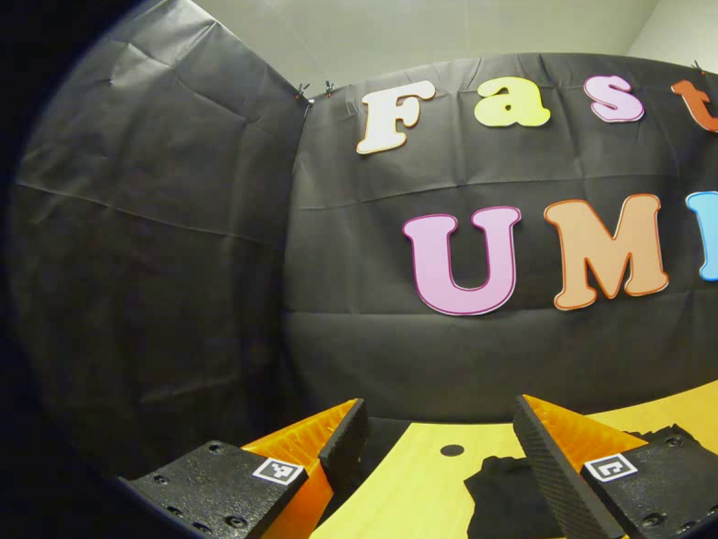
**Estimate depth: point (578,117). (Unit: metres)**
0.559

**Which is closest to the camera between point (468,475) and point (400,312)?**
point (468,475)

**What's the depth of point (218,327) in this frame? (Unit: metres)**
0.663

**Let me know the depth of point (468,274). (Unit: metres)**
0.701

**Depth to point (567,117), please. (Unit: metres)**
0.579

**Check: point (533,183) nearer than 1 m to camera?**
yes

